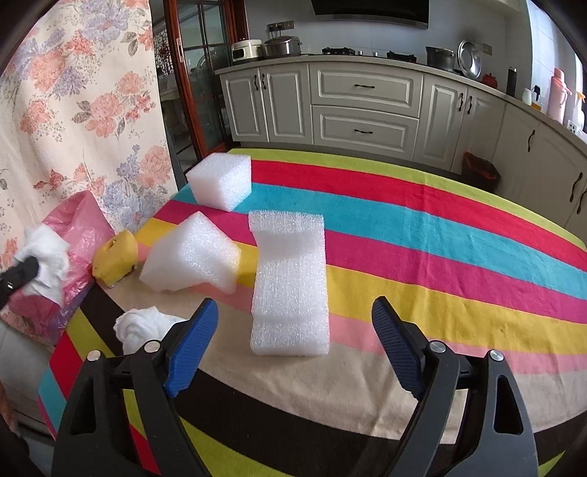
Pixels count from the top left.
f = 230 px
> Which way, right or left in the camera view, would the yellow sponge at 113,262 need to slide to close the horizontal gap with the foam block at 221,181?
Right
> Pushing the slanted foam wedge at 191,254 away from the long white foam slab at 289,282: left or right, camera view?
Left
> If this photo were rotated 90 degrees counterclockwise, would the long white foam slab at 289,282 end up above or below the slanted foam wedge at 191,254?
Above
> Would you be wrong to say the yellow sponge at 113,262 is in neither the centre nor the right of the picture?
No
